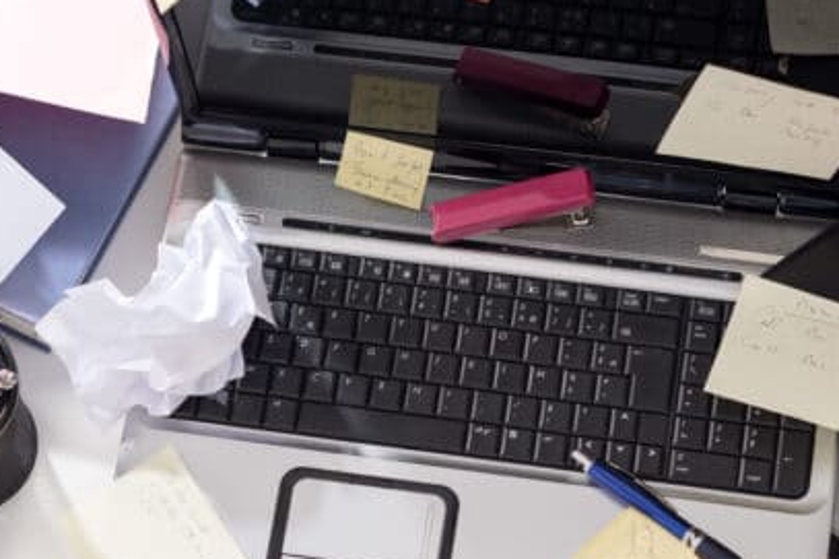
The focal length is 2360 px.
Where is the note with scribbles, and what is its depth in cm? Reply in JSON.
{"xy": [765, 124], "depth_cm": 133.0}
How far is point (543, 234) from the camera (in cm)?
142.0
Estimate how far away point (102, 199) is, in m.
1.457
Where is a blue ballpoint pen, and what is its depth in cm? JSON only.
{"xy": [679, 529], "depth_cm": 134.4}
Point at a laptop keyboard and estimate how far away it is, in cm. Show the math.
Pixel: (504, 376)
Opposite edges: (250, 333), (807, 425)
Span in the image = √((807 - 250)² + (425 - 333)²) = 565 px
Physical span ≈ 33.2 cm
Depth = focal length · physical span / span in the image = 2360 · 33.2 / 565 = 138.7 cm
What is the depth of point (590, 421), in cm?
137.1
